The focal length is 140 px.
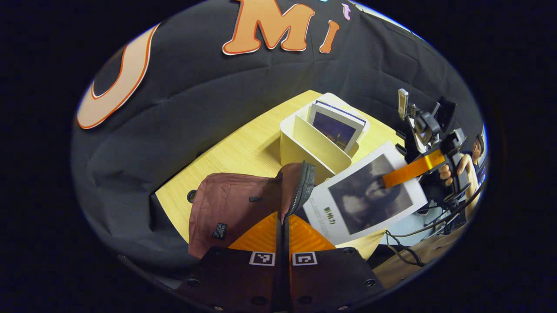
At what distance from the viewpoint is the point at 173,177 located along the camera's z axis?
455 mm

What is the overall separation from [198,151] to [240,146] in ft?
0.586

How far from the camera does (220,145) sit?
21.93 inches

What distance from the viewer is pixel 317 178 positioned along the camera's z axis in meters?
0.417

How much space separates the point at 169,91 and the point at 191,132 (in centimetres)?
18.5

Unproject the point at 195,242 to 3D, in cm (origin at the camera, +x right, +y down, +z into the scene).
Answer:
(-18.7, 21.7, 22.7)

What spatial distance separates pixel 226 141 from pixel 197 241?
0.458 metres

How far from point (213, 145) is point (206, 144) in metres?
0.062

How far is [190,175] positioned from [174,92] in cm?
36.0

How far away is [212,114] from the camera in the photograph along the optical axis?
398 millimetres

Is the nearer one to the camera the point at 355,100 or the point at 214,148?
the point at 214,148

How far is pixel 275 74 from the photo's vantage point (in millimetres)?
477

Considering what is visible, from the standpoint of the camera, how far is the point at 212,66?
249 millimetres

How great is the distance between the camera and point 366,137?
0.633 metres

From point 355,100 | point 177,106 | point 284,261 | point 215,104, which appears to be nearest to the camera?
point 284,261

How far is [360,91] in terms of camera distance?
99.3 cm

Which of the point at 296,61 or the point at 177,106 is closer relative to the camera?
the point at 177,106

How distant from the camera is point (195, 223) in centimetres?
27.2

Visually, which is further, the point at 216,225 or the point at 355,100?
the point at 355,100

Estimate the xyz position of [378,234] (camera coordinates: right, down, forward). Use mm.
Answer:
(383, 316, 342)

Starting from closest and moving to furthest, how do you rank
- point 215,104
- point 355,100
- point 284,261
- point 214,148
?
point 284,261
point 215,104
point 214,148
point 355,100

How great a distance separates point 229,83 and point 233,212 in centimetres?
41.6

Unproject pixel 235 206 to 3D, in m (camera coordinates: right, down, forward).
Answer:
(-0.100, 0.128, 0.313)
